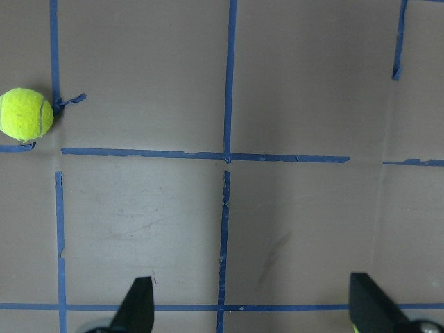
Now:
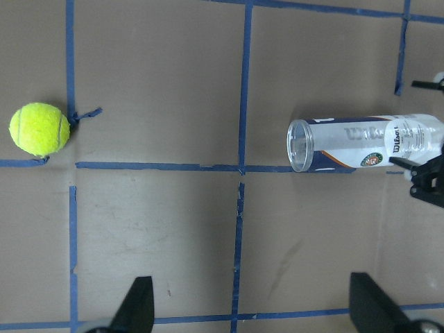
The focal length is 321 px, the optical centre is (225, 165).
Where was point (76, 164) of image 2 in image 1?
[62, 149]
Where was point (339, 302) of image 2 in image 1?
[330, 298]
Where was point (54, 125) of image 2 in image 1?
[35, 110]
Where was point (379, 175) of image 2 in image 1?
[375, 165]
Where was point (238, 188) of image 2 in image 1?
[223, 176]
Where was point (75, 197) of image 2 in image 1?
[61, 182]
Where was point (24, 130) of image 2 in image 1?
[5, 115]
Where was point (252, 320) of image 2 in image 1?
[239, 312]
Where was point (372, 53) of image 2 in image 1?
[367, 35]
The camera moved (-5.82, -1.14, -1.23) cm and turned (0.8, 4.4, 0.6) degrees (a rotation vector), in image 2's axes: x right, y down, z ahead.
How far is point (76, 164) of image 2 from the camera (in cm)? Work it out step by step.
Match in image 1: (62, 149)
Lens distortion: small
Corrected for the turn = (62, 149) rotated by (-0.8, -4.4, -0.6) degrees = (30, 155)
Shift in x = 30 − 76 = -46 px
Pixels from centre = 30 − 225 = -195 px
Depth = (focal length × move right − pixels from centre × move ahead) ÷ shift = (321 × (-5.82) − (-195) × (-1.23)) ÷ (-46) = (-1868.22 − 239.85) ÷ (-46) = -2108.07 ÷ (-46) = 45.8 cm
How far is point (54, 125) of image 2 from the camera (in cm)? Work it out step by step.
Match in image 1: (35, 110)
Lens distortion: small
Corrected for the turn = (35, 110) rotated by (-0.8, -4.4, -0.6) degrees = (0, 114)
Shift in x = 0 − 54 = -54 px
Pixels from centre = 0 − 225 = -225 px
Depth = (focal length × move right − pixels from centre × move ahead) ÷ shift = (321 × (-5.82) − (-225) × (-1.23)) ÷ (-54) = (-1868.22 − 276.75) ÷ (-54) = -2144.97 ÷ (-54) = 39.7 cm
